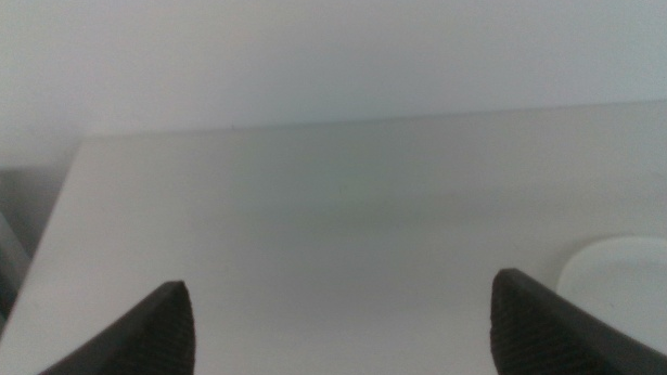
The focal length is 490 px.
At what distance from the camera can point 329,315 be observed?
1.333ft

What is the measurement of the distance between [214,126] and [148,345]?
52.7 centimetres

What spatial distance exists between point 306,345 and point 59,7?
41.0 centimetres

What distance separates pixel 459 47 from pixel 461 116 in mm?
108

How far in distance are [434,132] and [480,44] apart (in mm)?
117

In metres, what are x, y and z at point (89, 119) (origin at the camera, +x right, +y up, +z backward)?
(-0.286, 0.080, -0.576)

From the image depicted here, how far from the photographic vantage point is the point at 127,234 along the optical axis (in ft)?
1.568

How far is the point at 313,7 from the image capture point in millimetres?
516

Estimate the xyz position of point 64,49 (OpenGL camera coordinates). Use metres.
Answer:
(-0.285, 0.147, -0.520)

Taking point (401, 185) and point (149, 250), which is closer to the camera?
point (149, 250)

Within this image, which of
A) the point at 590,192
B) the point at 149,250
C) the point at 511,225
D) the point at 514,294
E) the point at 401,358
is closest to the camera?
the point at 514,294

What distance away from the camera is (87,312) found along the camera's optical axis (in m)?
0.408

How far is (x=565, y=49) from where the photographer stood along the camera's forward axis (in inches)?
22.72

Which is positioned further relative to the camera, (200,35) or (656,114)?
(656,114)

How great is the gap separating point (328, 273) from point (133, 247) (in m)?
0.186

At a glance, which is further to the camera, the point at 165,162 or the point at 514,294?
the point at 165,162

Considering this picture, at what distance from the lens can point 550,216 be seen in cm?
50.7

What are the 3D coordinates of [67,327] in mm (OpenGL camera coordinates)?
(-213, -113, -395)

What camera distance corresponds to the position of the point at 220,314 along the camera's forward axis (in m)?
0.406

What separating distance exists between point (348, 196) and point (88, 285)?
0.260m

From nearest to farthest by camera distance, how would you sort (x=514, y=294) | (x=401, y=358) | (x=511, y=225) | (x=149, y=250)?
1. (x=514, y=294)
2. (x=401, y=358)
3. (x=149, y=250)
4. (x=511, y=225)

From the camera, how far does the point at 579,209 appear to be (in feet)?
1.697

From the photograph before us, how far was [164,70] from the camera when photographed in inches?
21.50
